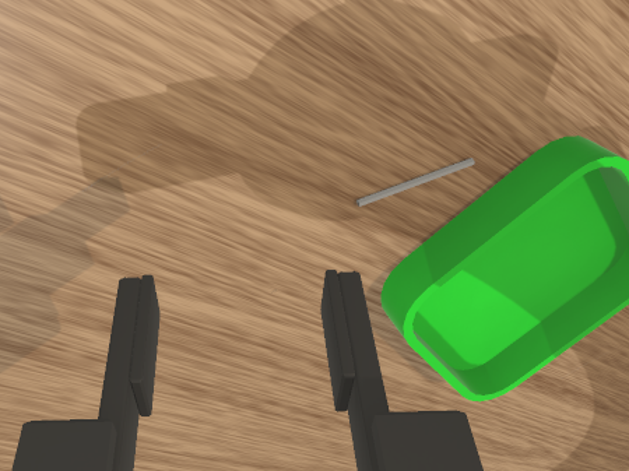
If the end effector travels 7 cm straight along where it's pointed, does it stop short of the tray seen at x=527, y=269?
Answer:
yes
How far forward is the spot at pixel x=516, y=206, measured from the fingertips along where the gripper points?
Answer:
8.3 cm
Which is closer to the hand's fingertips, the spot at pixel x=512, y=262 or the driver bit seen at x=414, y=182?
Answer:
the driver bit seen at x=414, y=182
